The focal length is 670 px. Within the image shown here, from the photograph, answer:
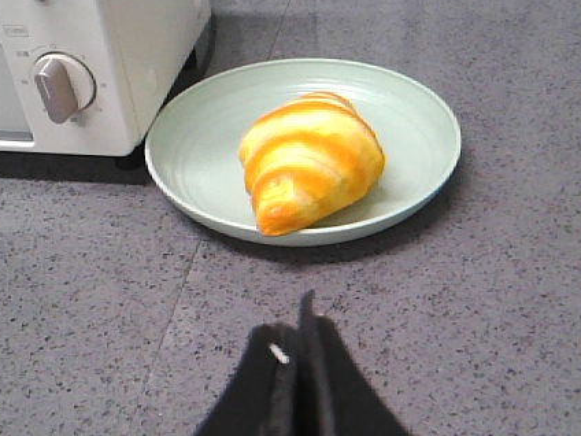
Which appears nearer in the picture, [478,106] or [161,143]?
[161,143]

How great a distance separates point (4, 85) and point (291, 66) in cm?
20.0

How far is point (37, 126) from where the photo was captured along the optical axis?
39.9 cm

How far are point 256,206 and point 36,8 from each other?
0.155m

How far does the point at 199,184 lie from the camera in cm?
42.0

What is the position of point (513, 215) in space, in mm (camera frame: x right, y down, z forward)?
(129, -1, 393)

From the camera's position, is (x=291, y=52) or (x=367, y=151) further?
(x=291, y=52)

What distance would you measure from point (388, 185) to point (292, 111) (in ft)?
0.259

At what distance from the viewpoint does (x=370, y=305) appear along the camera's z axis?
34.5 cm

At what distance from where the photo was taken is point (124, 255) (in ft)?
1.245

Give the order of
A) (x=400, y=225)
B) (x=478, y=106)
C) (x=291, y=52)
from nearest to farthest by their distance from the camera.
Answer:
(x=400, y=225) → (x=478, y=106) → (x=291, y=52)

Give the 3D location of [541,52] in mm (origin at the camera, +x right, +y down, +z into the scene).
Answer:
(203, -133, 545)

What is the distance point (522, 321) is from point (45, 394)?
0.227 metres

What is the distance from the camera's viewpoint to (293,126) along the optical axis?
364 mm

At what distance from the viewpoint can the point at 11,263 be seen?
1.239 feet

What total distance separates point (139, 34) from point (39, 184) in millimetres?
119

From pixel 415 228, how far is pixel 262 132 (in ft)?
0.340

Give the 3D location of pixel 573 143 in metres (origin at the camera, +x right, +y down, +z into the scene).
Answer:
(0.186, -0.049, 0.446)

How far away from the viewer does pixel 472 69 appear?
530 millimetres

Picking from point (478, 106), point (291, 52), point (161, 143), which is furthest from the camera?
point (291, 52)

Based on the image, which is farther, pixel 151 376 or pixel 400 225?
pixel 400 225

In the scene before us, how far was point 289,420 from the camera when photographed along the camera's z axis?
9.0 centimetres

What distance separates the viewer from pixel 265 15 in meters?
0.625
